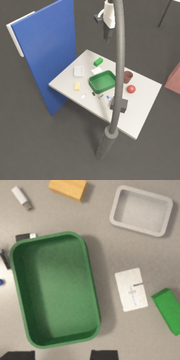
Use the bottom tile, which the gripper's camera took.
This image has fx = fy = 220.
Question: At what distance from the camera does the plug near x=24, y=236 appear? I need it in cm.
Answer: 48 cm

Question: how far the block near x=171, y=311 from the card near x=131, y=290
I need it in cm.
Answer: 9 cm

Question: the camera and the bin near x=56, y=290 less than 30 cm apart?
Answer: No

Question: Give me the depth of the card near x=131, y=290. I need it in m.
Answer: 0.47 m

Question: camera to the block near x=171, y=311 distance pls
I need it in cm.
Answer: 42 cm

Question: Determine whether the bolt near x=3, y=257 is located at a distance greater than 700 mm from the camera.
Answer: No

